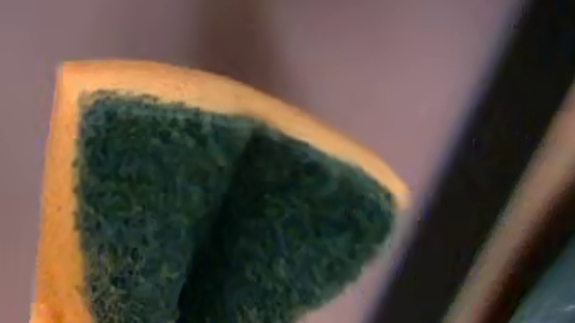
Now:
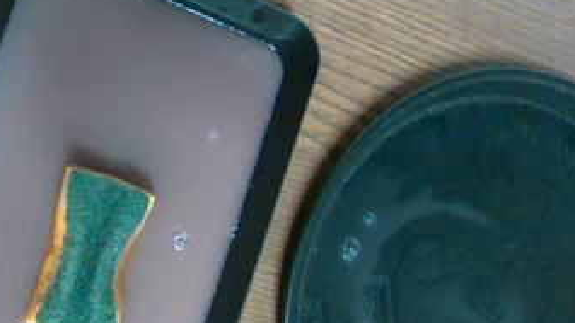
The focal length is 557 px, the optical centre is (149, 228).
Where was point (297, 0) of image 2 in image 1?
out of view
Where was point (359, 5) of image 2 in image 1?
out of view
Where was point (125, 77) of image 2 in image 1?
[184, 29]
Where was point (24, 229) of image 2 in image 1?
[27, 280]
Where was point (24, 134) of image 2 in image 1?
[18, 136]
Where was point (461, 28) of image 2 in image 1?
out of view
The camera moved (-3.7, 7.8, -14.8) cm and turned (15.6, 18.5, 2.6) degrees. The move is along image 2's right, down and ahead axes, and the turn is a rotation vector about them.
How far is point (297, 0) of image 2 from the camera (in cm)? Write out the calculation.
Same point in image 1: out of view, so can't triangulate
Depth by eye ≈ 36.8 cm
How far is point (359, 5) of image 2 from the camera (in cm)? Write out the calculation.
Same point in image 1: out of view, so can't triangulate
Depth by eye ≈ 37.8 cm
